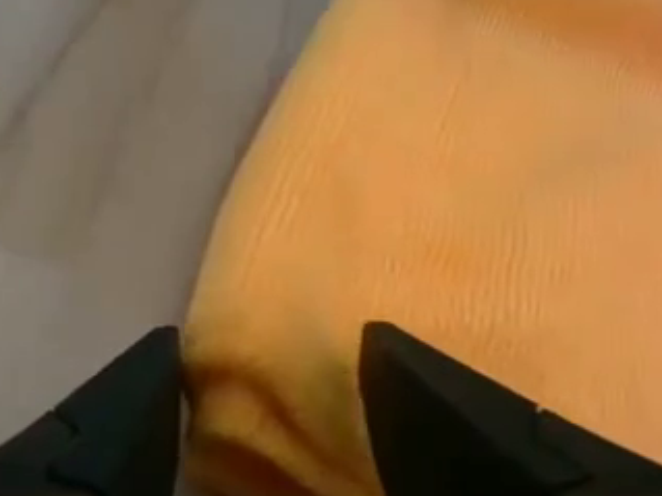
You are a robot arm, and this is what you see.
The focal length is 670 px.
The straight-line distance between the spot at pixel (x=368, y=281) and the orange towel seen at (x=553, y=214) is 56 mm.
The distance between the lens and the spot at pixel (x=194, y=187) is 150 mm.
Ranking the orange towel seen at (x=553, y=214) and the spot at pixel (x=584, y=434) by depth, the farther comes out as the orange towel seen at (x=553, y=214).
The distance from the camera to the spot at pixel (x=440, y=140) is 171 mm.
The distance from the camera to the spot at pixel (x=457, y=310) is 141 mm.
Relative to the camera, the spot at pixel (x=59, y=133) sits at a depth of 146 mm.
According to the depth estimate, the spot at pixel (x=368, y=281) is 135 mm from the camera.
